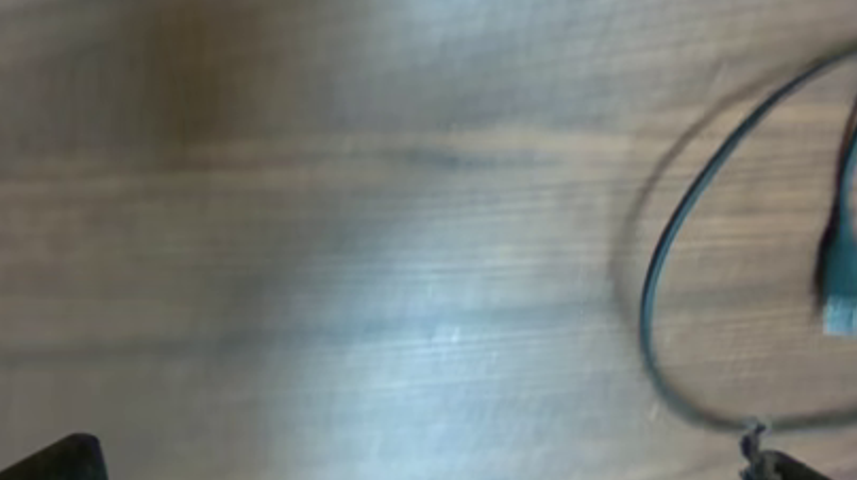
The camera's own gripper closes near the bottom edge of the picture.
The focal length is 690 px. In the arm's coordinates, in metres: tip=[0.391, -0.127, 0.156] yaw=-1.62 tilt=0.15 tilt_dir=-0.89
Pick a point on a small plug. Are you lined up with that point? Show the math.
Small plug: pixel (841, 251)
Where the gripper would land: (380, 170)
Offset right in the picture ≈ 0.181 m
Offset up in the picture ≈ -0.034 m
Picture right, in the arm's axes = (cos(yaw), sin(yaw)) = (cos(-1.62), sin(-1.62)) = (-0.049, -0.999)
Picture up, in the arm's axes = (-sin(yaw), cos(yaw)) = (0.999, -0.049)
Move = offset right × picture right + offset up × picture up = 0.181 × (-0.049, -0.999) + (-0.034) × (0.999, -0.049) = (-0.043, -0.179) m
Goal = tip + move = (0.391, -0.127) + (-0.043, -0.179) = (0.348, -0.306) m
Length of the move = √((-0.043)² + (-0.179)²) = 0.184 m
Lined up (within 0.02 m)? 0.184 ≥ 0.02, so no
